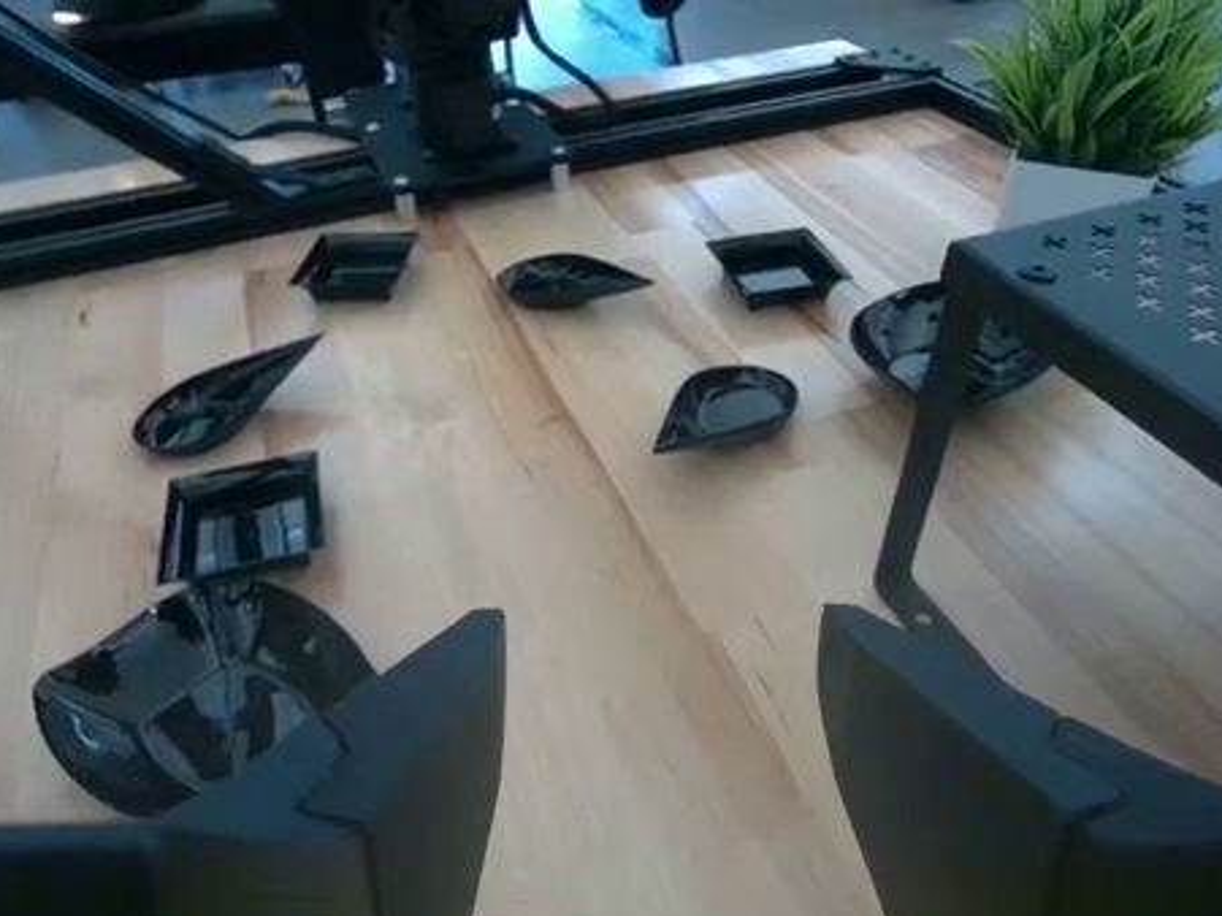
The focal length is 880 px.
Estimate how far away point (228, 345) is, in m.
0.471
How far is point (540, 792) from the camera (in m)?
0.268
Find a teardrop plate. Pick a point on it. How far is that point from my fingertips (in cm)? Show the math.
Where the fingertips would meet: pixel (670, 641), depth ≈ 10.9 cm
Teardrop plate: pixel (727, 407), depth ≈ 38.7 cm
Ahead = object depth - fingertip depth = 38.7 - 10.9 = 27.8 cm
Right of the fingertips ≈ 5.2 cm
Down from the fingertips ≈ -5.6 cm
Straight-line distance = sqrt(ahead^2 + right^2 + down^2) = sqrt(27.8^2 + 5.2^2 + (-5.6)^2) = 28.8 cm
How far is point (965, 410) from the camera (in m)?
0.397
